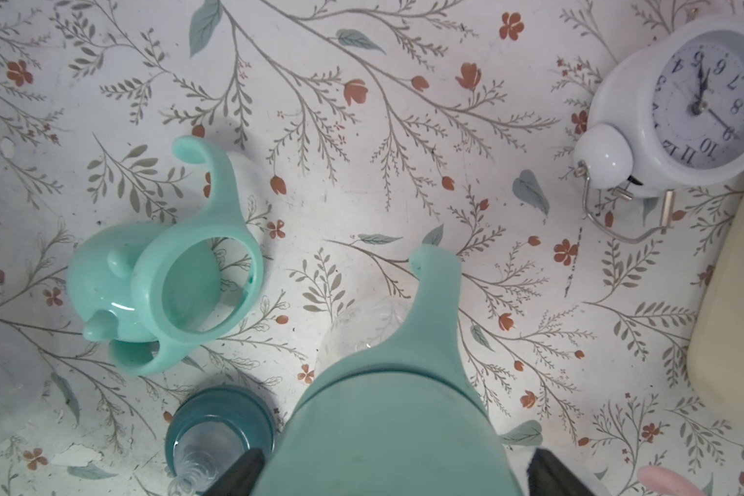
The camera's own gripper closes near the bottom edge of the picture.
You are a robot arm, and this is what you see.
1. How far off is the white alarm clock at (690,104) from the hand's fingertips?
0.238 meters.
